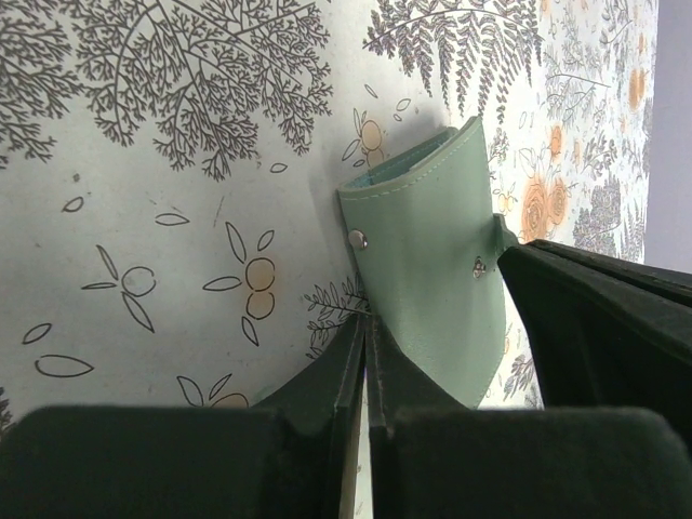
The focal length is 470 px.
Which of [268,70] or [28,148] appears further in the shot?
[268,70]

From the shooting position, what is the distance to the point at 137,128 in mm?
97

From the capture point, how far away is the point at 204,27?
0.11 metres

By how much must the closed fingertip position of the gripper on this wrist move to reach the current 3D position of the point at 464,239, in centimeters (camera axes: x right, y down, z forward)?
(3.6, -2.7, 1.4)

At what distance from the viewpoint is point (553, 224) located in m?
0.29

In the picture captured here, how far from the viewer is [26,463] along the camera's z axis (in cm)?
3.2

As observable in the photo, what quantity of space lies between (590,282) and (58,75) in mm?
134

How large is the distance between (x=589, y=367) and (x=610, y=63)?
338 mm

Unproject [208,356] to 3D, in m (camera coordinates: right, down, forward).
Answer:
(-0.033, 0.023, 0.113)

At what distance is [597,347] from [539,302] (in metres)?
0.02

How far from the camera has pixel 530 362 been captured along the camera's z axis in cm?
27.5

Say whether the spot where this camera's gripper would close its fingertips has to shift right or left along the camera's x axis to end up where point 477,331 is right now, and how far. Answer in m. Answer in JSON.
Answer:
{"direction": "right", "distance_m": 0.045}

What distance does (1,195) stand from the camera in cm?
8.2

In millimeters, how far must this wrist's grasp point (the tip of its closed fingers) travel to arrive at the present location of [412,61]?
95

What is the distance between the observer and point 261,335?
124mm

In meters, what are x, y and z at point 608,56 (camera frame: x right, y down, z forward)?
(0.210, -0.163, 0.360)

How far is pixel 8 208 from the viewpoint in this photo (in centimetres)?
8.2

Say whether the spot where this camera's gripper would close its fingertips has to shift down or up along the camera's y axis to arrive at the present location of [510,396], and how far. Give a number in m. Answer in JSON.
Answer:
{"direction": "down", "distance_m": 0.057}

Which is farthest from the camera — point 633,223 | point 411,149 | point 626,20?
point 633,223

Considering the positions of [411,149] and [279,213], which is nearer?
[279,213]

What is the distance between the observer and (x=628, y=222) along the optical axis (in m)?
0.46

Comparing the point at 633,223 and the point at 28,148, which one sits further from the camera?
the point at 633,223

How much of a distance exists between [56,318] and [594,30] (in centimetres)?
37.6

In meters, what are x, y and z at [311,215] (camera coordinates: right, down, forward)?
(-0.010, -0.013, 0.135)

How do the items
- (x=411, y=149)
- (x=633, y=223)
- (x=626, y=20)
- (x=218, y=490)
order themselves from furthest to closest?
(x=633, y=223) → (x=626, y=20) → (x=411, y=149) → (x=218, y=490)

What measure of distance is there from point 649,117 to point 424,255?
0.51 m
